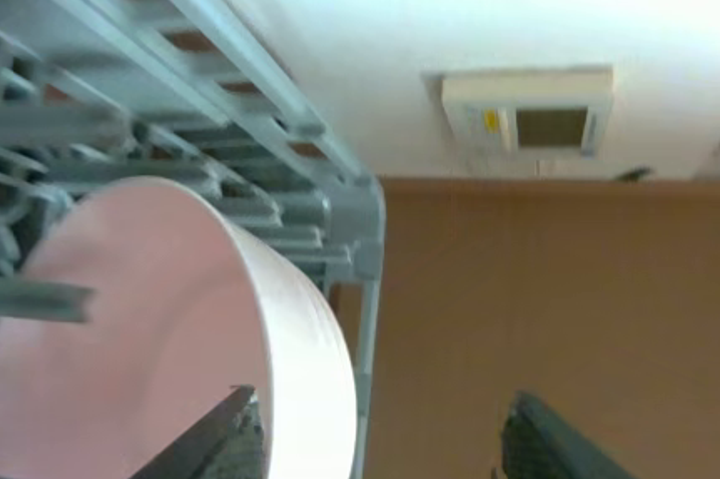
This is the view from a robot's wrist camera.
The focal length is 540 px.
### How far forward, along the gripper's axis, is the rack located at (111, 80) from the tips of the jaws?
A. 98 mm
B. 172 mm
B

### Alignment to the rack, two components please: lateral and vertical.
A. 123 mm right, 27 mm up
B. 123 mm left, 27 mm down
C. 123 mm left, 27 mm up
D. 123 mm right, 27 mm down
C

